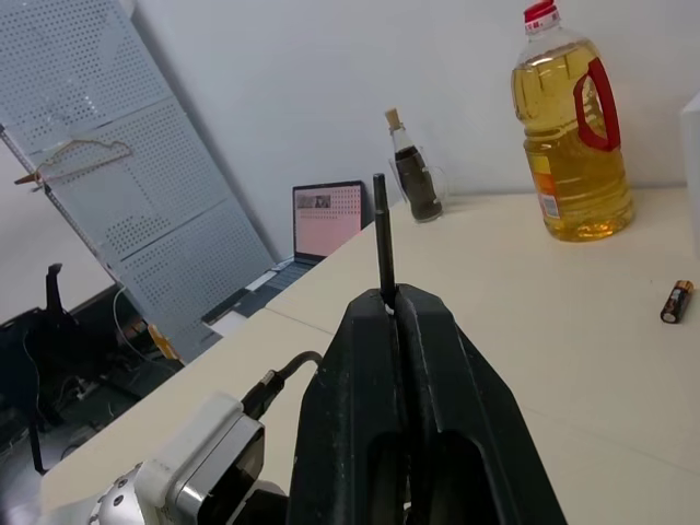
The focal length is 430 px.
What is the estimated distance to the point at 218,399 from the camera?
19.2 cm

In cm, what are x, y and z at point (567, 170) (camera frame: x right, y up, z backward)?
(25.2, 10.3, -48.0)

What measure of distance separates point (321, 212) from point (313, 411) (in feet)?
3.640

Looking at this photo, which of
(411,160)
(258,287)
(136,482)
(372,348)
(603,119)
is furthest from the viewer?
(258,287)

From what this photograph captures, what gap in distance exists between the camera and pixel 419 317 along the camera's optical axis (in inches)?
3.03

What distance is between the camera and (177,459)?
168 millimetres

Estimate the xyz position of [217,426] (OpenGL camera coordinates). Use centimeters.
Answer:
(-5.3, -6.9, -18.1)

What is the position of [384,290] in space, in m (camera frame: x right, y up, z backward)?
(0.009, -0.006, -0.096)

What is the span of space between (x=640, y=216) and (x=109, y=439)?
0.765 m

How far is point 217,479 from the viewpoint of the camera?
0.548ft

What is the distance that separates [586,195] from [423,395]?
0.507 meters

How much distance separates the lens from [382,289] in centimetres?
9.6

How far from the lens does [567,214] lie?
1.663 feet

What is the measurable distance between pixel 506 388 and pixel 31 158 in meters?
1.485

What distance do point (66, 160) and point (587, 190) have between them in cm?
134.4

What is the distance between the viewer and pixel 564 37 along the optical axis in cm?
44.5

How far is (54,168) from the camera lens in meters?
1.237

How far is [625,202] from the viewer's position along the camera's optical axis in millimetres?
497

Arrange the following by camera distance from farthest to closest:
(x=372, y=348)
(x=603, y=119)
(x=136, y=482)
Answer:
(x=603, y=119), (x=136, y=482), (x=372, y=348)

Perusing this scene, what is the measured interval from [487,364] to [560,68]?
471mm

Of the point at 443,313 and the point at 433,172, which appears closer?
the point at 443,313

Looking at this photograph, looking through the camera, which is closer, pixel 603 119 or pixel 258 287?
pixel 603 119
